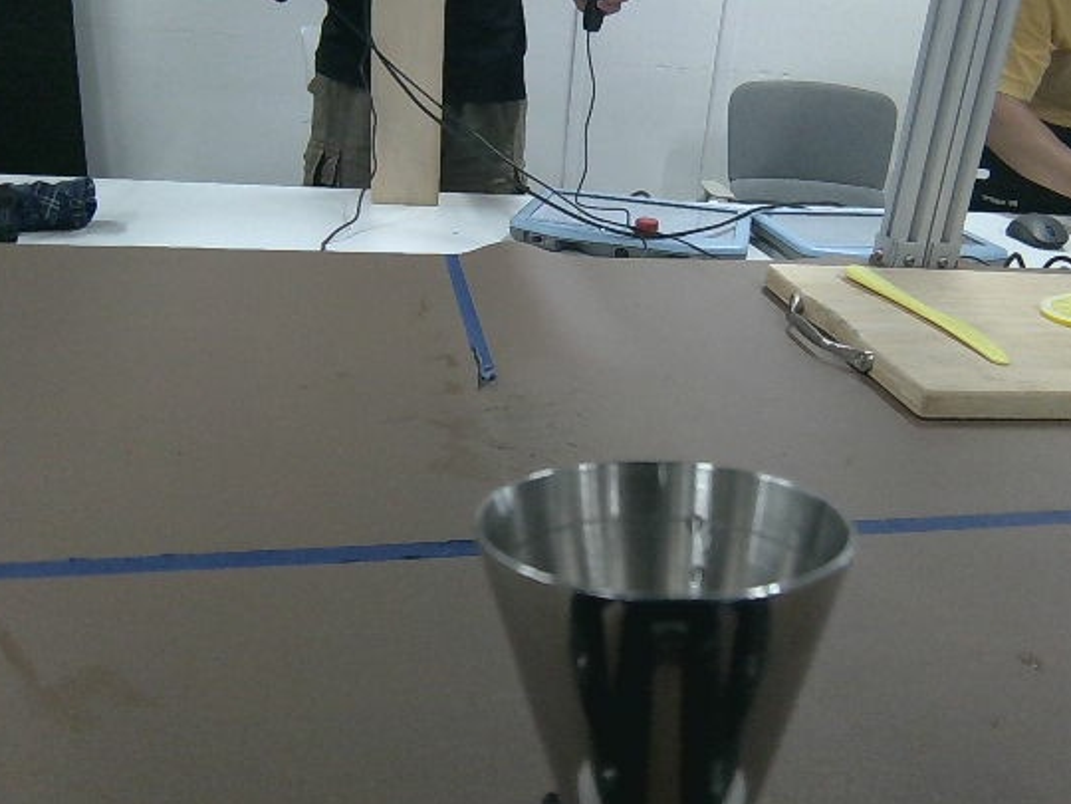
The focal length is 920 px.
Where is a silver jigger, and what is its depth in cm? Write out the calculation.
Location: (631, 693)
Endpoints: (510, 643), (816, 643)
Size in the image = 816 - 510 = 306 px
Actual size ≈ 6.4 cm
Distance = focal length × actual size / size in the image = 920 × 6.4 / 306 = 19.2 cm
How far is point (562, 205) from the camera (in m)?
1.245
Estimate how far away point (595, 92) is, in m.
2.618
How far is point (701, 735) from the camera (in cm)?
18.0
